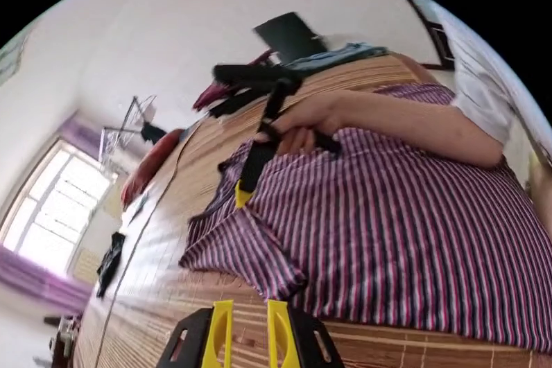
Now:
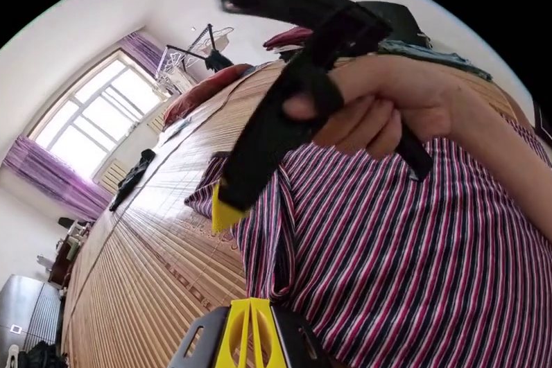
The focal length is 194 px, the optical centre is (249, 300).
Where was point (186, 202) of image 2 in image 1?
[180, 264]
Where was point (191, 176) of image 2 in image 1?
[173, 245]
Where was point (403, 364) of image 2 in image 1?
[398, 303]
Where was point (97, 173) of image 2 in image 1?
[69, 266]
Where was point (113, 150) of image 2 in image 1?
[78, 240]
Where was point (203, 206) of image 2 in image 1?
[199, 261]
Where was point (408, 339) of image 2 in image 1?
[392, 286]
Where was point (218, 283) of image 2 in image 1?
[237, 316]
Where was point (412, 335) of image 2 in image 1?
[394, 282]
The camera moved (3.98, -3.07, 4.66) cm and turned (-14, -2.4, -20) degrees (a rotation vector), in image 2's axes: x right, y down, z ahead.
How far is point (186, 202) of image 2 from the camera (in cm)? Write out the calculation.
Same point in image 1: (180, 264)
Lens distortion: too large to triangulate
Estimated depth ≈ 35.6 cm
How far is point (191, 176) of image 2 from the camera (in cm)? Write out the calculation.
Same point in image 1: (173, 245)
Lens distortion: too large to triangulate
Estimated depth ≈ 43.4 cm
